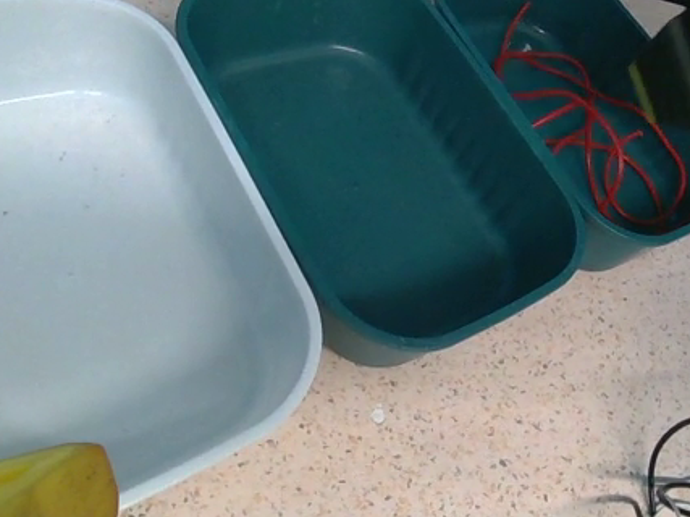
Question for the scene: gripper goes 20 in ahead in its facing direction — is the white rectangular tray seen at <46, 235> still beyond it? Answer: No
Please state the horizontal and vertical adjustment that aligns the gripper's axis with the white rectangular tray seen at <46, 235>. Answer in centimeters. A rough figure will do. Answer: left 19; down 6
